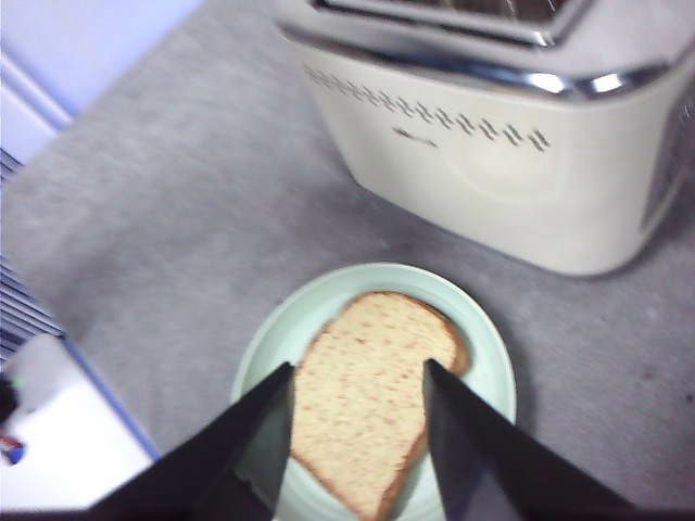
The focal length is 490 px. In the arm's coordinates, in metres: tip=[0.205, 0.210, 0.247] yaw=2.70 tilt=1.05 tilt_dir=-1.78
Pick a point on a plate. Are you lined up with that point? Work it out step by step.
Plate: at (286, 333)
Where the gripper would land if lowered straight down: (491, 519)
Error right in the picture ≈ -0.139 m
Error up in the picture ≈ 0.137 m
Picture right, in the arm's axes = (cos(yaw), sin(yaw)) = (cos(2.70), sin(2.70)) = (-0.904, 0.427)
Picture up, in the arm's axes = (-sin(yaw), cos(yaw)) = (-0.427, -0.904)
Move = error right × picture right + error up × picture up = -0.139 × (-0.904, 0.427) + 0.137 × (-0.427, -0.904) = (0.067, -0.183) m
New position = tip + move = (0.205, 0.210) + (0.067, -0.183) = (0.272, 0.027) m
Distance to move = √(0.067² + (-0.183)²) = 0.195 m
Lined up (within 0.02 m)? 0.195 ≥ 0.02, so no
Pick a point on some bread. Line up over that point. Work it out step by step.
Bread: at (358, 431)
Where the gripper would land if lowered straight down: (491, 519)
Error right in the picture ≈ -0.076 m
Error up in the picture ≈ 0.054 m
Picture right, in the arm's axes = (cos(yaw), sin(yaw)) = (cos(2.70), sin(2.70)) = (-0.904, 0.427)
Picture up, in the arm's axes = (-sin(yaw), cos(yaw)) = (-0.427, -0.904)
Move = error right × picture right + error up × picture up = -0.076 × (-0.904, 0.427) + 0.054 × (-0.427, -0.904) = (0.046, -0.081) m
New position = tip + move = (0.205, 0.210) + (0.046, -0.081) = (0.251, 0.129) m
Distance to move = √(0.046² + (-0.081)²) = 0.093 m
Lined up already (within 0.02 m)? 0.093 ≥ 0.02, so no
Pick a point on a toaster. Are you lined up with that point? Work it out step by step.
Toaster: at (529, 125)
Where the gripper would land if lowered straight down: (491, 519)
Error right in the picture ≈ 0.063 m
Error up in the picture ≈ 0.145 m
Picture right, in the arm's axes = (cos(yaw), sin(yaw)) = (cos(2.70), sin(2.70)) = (-0.904, 0.427)
Picture up, in the arm's axes = (-sin(yaw), cos(yaw)) = (-0.427, -0.904)
Move = error right × picture right + error up × picture up = 0.063 × (-0.904, 0.427) + 0.145 × (-0.427, -0.904) = (-0.119, -0.104) m
New position = tip + move = (0.205, 0.210) + (-0.119, -0.104) = (0.086, 0.106) m
Distance to move = √((-0.119)² + (-0.104)²) = 0.158 m
Lined up (within 0.02 m)? 0.158 ≥ 0.02, so no
